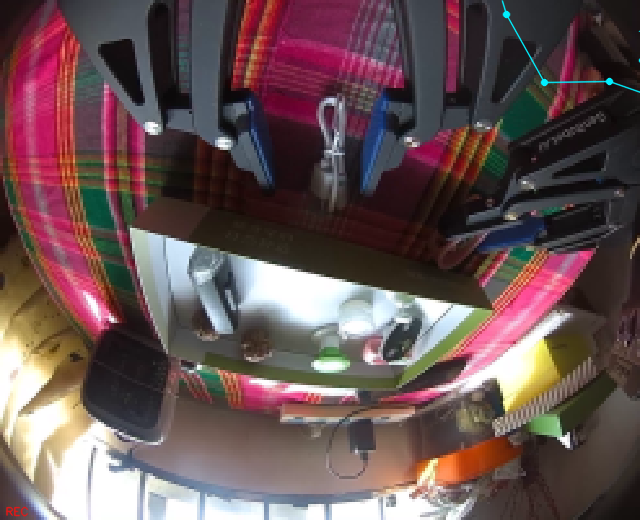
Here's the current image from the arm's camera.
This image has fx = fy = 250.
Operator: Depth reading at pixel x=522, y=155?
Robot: 63 mm
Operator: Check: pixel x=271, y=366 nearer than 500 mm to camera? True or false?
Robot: True
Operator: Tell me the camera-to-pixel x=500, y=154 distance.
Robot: 112 mm
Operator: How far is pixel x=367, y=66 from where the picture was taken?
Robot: 89 mm
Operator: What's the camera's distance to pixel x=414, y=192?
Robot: 131 mm
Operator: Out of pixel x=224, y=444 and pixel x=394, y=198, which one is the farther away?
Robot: Pixel x=224, y=444
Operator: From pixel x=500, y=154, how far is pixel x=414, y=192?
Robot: 64 mm
